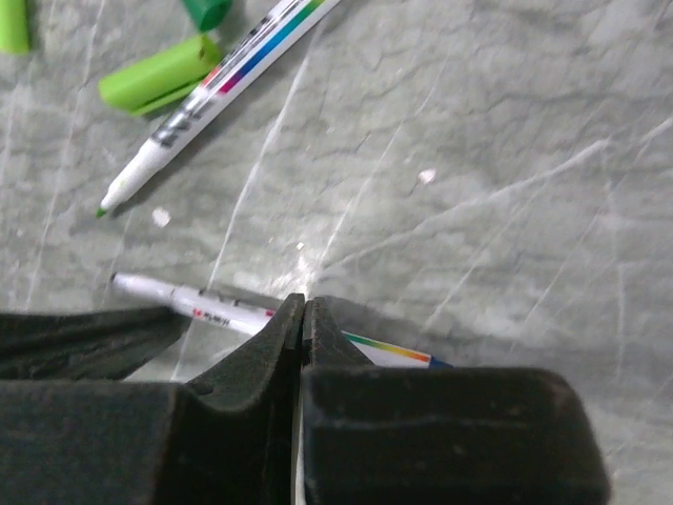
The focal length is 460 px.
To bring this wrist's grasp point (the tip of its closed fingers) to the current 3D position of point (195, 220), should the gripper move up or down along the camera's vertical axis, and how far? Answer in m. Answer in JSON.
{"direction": "up", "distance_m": 0.030}

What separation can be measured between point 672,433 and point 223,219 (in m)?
0.155

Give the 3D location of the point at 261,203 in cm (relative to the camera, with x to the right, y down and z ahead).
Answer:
(-2.6, -1.7, 15.4)

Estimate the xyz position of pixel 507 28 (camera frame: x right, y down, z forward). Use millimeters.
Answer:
(44, -58, 119)

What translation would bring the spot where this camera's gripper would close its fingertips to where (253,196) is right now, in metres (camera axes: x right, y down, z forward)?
(-0.018, -0.037, 0.005)

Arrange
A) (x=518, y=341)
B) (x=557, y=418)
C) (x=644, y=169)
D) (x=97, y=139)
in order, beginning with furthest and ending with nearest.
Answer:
(x=97, y=139), (x=518, y=341), (x=644, y=169), (x=557, y=418)

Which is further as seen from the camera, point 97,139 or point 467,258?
point 97,139

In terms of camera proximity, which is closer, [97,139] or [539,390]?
[539,390]

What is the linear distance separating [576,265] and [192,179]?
12.6 centimetres

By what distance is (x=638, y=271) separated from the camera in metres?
0.126

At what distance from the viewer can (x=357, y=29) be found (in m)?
0.130

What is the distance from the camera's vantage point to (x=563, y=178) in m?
0.125

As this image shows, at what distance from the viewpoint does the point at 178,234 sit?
0.551 feet

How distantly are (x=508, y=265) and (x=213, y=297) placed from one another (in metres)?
0.101

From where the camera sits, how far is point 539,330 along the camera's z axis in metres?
0.138

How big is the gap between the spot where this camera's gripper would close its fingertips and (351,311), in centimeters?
1.6

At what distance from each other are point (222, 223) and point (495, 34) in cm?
10.3

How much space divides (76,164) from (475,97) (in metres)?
0.147

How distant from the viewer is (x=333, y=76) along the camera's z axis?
0.135 m

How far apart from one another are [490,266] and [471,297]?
0.011 meters

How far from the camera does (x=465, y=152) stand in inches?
5.13

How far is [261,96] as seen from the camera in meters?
0.144

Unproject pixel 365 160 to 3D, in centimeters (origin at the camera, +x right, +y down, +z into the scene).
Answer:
(0.9, -2.8, 14.0)

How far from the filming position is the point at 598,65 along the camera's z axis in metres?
0.115

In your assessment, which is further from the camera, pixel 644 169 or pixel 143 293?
pixel 143 293

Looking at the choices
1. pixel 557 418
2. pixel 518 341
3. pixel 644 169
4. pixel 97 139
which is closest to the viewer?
pixel 557 418

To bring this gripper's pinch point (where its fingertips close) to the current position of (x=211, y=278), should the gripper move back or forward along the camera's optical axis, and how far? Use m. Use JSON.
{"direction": "forward", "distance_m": 0.019}
